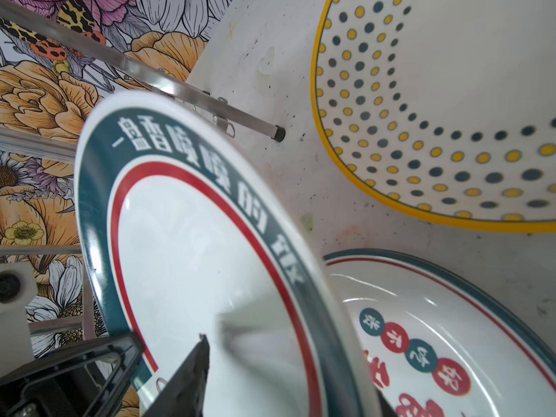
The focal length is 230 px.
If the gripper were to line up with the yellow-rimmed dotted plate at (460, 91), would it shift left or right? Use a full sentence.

Measured against the claw, the yellow-rimmed dotted plate lies right.

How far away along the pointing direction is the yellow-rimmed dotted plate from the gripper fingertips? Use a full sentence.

Only counting the approach direction, the yellow-rimmed dotted plate is forward of the fingertip plane by 9.4cm.

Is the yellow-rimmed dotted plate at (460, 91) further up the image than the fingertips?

Yes.

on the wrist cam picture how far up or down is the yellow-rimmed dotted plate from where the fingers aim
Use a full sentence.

On the wrist cam picture, the yellow-rimmed dotted plate is away from where the fingers aim, vertically, by 8.9cm up.

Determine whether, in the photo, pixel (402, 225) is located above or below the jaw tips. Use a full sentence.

In the photo, pixel (402, 225) is above the jaw tips.

